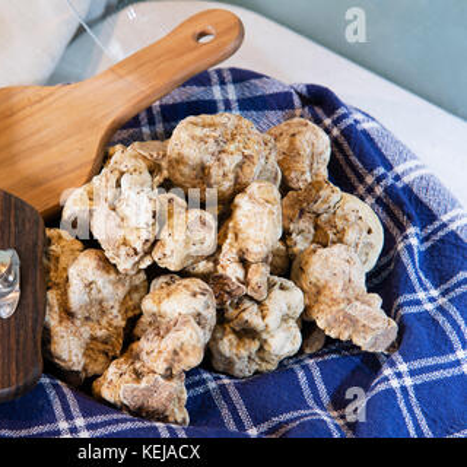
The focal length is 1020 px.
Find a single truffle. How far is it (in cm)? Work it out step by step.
Position in the image: (162, 350)
Opposite edges: (133, 412), (196, 279)
Size in the image = sqrt((196 - 133)**2 + (412 - 279)**2) = 147 px
True size ~ 8.2 cm
Depth = focal length * true size / size in the image = 1020 * 8.2 / 147 = 56.9 cm
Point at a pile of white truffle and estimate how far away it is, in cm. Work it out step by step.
Position in the image: (207, 263)
Opposite edges: (47, 321), (365, 205)
Size in the image = sqrt((365 - 47)**2 + (321 - 205)**2) = 338 px
True size ~ 20.0 cm
Depth = focal length * true size / size in the image = 1020 * 20.0 / 338 = 60.4 cm
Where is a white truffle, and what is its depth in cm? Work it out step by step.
Position in the image: (86, 307)
Opposite edges: (78, 241), (91, 375)
Size in the image = sqrt((91 - 78)**2 + (375 - 241)**2) = 135 px
True size ~ 8.0 cm
Depth = focal length * true size / size in the image = 1020 * 8.0 / 135 = 60.4 cm
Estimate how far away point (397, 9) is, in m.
0.729
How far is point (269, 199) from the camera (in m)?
0.590
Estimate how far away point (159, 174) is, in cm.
62.9
